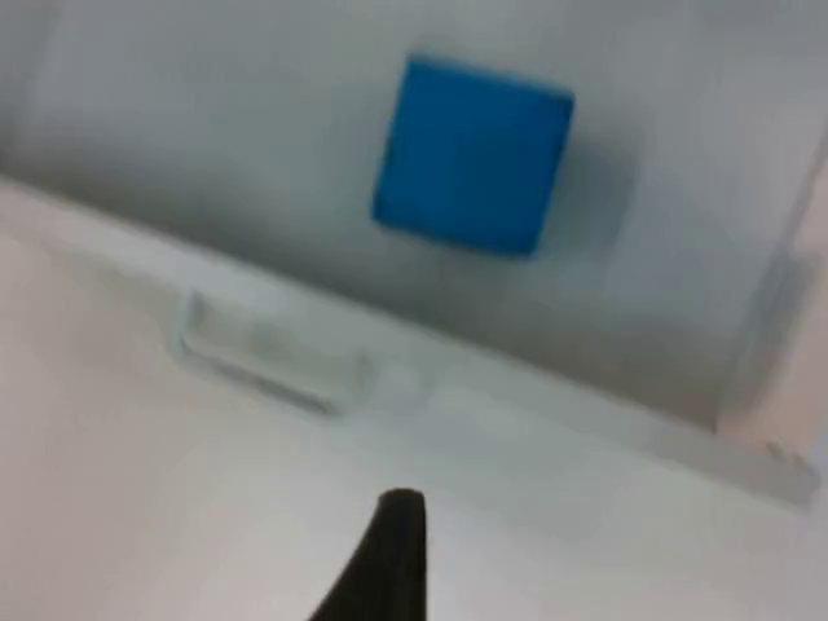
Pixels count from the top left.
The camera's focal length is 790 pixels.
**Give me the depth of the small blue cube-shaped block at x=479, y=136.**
around 22.5 centimeters

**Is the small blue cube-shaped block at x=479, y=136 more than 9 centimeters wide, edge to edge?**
nope

